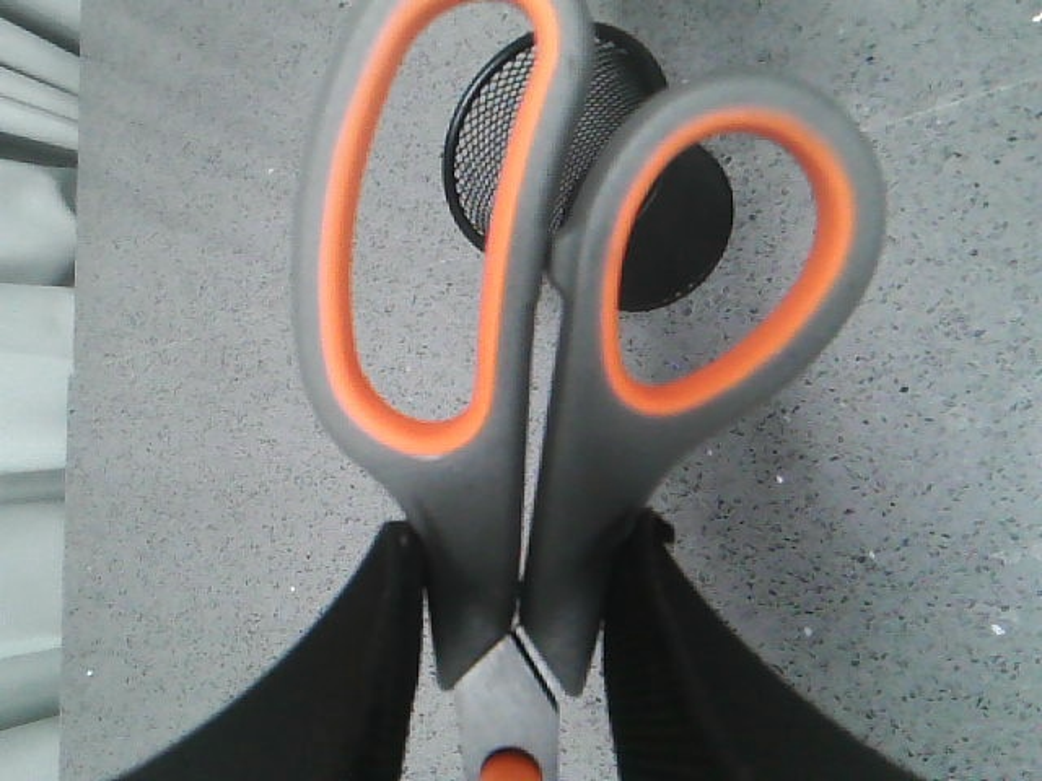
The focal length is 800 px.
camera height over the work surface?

33.3 cm

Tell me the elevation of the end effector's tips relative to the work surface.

22.6 cm

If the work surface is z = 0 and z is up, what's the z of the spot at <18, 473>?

2.3 cm

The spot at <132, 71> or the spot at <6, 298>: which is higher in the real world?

The spot at <6, 298>

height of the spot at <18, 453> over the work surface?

2.7 cm

